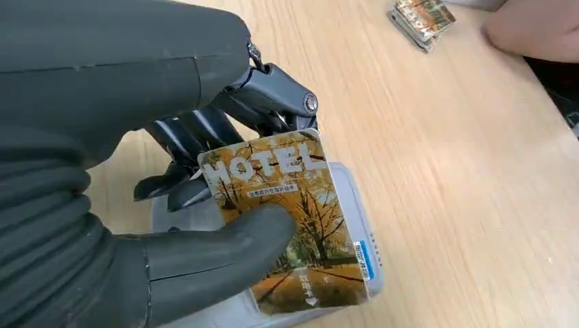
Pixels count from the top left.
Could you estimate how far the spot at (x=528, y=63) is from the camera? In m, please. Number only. 0.494
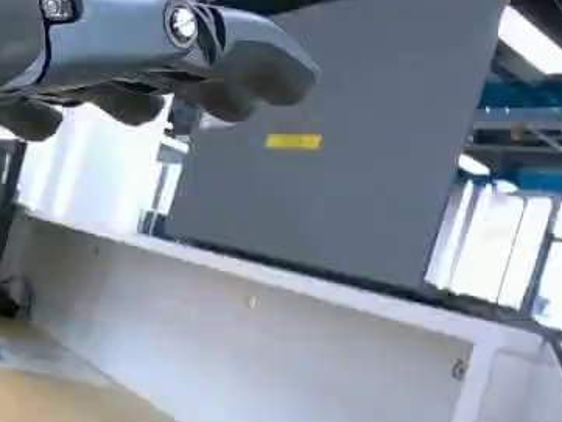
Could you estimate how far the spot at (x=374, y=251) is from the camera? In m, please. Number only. 0.558
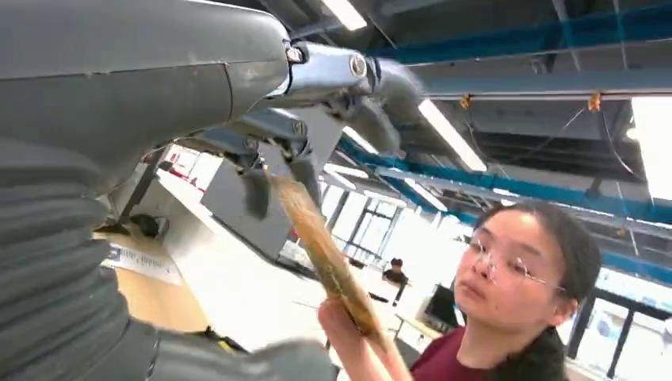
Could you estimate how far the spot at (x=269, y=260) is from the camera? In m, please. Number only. 0.451
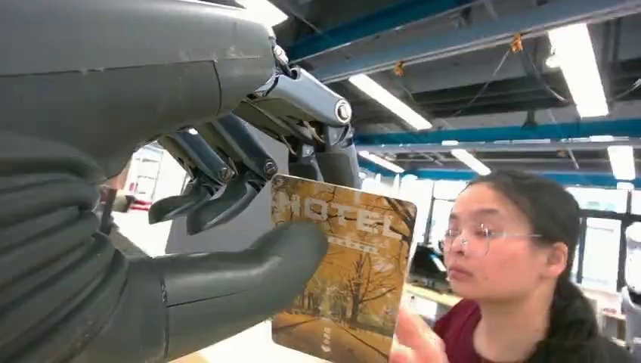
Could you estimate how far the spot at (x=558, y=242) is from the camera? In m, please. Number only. 0.447
